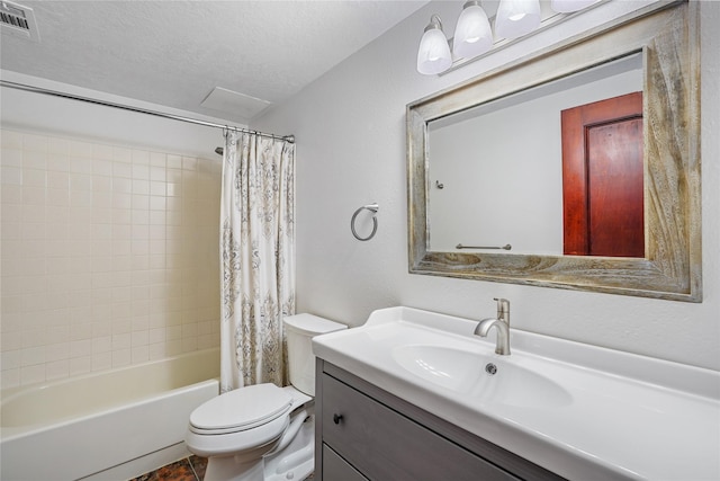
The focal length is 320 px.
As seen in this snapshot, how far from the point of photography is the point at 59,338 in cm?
202

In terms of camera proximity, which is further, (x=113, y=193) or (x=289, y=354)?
(x=113, y=193)

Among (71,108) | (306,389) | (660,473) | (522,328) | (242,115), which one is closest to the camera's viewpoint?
(660,473)

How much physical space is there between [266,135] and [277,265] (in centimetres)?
86

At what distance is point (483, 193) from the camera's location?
1.19 m

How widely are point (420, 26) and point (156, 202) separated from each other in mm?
2131

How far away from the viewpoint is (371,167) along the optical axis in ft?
5.32

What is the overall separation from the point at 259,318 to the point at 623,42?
203 cm

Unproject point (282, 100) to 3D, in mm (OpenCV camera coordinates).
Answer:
(-562, -1017, 2332)

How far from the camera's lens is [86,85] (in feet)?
6.84

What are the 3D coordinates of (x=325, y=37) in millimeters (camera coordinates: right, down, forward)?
(-173, -1020, 1610)

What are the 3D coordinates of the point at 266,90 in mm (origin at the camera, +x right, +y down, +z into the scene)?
(-639, -1017, 2174)

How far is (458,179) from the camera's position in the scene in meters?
1.27

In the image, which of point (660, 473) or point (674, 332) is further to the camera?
point (674, 332)

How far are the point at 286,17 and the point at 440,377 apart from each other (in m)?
1.63

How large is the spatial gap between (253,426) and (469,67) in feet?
5.56

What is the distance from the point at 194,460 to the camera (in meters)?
1.87

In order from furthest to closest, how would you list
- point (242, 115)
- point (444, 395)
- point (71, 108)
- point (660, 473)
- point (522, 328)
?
point (242, 115), point (71, 108), point (522, 328), point (444, 395), point (660, 473)

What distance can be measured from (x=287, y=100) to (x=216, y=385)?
6.42ft

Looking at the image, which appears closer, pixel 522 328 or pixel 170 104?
pixel 522 328

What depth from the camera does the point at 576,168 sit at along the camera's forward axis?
3.15 ft

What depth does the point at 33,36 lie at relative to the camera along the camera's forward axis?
5.19 ft

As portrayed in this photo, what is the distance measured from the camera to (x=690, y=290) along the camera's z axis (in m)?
0.75
